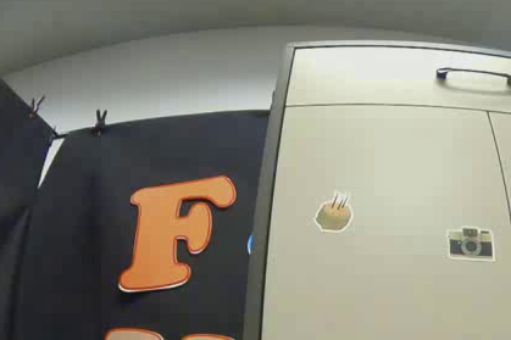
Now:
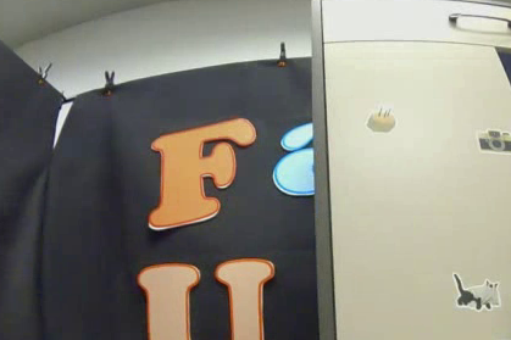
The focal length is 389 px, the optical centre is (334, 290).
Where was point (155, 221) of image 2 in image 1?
[125, 282]
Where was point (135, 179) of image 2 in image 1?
[114, 232]
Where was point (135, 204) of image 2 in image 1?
[110, 259]
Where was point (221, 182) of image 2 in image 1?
[194, 246]
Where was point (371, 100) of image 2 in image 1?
[331, 179]
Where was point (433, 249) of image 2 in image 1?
out of view
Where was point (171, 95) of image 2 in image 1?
[158, 142]
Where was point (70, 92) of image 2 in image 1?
[61, 127]
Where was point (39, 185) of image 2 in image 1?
[20, 227]
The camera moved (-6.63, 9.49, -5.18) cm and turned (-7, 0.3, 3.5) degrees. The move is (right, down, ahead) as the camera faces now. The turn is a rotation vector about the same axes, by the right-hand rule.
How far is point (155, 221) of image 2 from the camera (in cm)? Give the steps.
Same point in image 1: (125, 282)
Lens distortion: too large to triangulate
Estimated depth ≈ 92.4 cm
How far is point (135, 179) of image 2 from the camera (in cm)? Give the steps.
Same point in image 1: (114, 232)
Lens distortion: too large to triangulate
Estimated depth ≈ 94.3 cm
